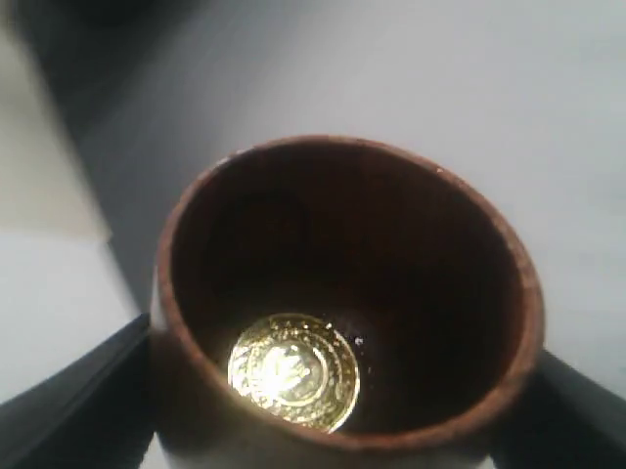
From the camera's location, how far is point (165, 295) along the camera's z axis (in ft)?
0.238

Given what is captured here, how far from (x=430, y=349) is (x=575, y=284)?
538 mm

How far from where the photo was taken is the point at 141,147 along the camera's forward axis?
813 millimetres

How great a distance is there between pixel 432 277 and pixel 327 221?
0.088 ft

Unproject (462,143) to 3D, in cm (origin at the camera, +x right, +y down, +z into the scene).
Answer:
(19.9, -9.3, 63.9)

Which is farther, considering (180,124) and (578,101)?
(180,124)

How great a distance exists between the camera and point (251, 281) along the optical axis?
0.115 m

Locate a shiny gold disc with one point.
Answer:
(294, 371)

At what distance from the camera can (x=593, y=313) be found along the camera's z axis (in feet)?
1.817

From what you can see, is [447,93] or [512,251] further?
[447,93]

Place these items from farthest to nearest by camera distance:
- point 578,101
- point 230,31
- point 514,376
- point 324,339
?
point 230,31
point 578,101
point 324,339
point 514,376

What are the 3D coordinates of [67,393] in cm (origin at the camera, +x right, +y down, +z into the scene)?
(-3.6, 2.6, 7.1)

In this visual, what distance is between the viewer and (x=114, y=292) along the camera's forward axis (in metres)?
0.617

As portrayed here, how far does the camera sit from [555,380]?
0.077 meters

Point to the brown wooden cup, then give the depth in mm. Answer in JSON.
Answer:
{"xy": [342, 225], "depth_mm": 112}

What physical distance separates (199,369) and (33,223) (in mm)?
607

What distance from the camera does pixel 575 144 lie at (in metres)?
0.593

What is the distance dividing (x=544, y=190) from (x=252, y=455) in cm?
60.6

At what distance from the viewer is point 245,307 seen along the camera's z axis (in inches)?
4.57
